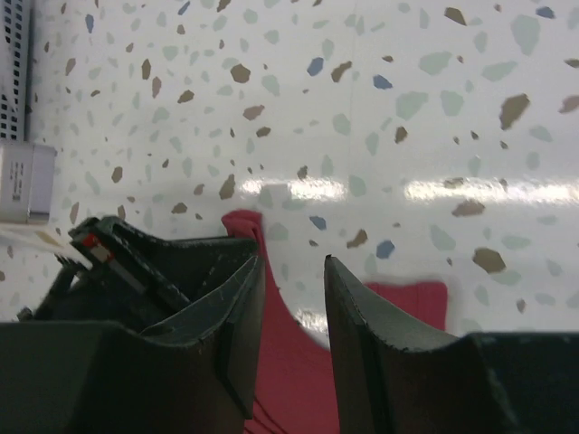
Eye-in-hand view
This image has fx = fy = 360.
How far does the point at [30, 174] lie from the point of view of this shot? About 18 cm.
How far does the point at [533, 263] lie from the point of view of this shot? About 23 cm.
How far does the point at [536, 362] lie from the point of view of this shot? About 3 cm.
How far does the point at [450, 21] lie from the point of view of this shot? About 25 cm.
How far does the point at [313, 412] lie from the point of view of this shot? About 29 cm.
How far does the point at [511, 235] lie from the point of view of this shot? About 24 cm.
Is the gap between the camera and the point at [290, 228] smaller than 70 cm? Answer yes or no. Yes.
